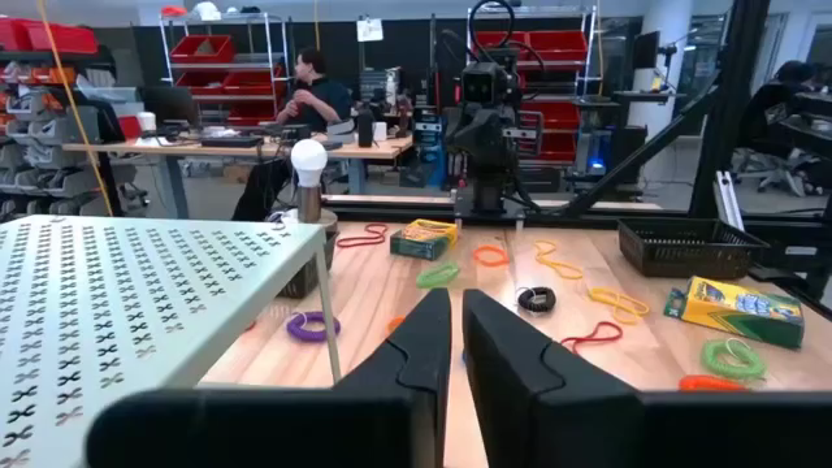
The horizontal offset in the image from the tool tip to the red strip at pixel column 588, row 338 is 6.3 in right.
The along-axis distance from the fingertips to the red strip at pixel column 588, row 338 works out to 10.6 in.
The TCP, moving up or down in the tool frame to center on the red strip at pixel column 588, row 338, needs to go 7.3 in down.
